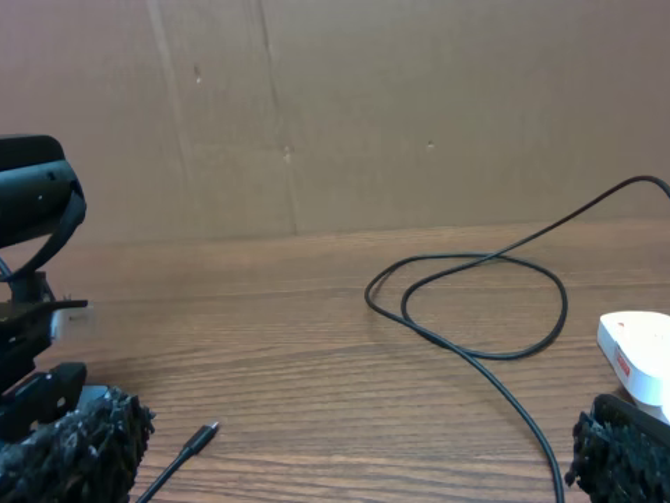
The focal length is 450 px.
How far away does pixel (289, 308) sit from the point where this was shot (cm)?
about 48.5 cm

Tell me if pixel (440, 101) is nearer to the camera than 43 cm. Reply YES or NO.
NO

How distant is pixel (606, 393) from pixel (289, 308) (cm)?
about 30.1 cm

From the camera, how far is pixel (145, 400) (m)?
about 0.385 m

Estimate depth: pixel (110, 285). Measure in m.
about 0.587 m

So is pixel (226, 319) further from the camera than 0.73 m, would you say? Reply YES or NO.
NO

